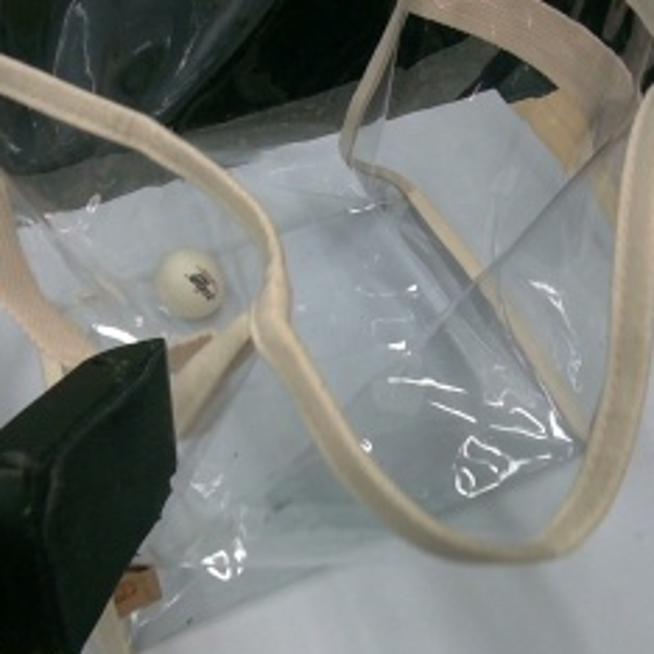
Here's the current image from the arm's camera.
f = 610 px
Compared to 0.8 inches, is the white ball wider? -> Yes
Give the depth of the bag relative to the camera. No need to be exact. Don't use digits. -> Fifteen inches
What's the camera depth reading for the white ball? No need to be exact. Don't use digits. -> Fifteen inches
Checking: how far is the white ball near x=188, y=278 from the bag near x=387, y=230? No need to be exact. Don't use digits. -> Five inches
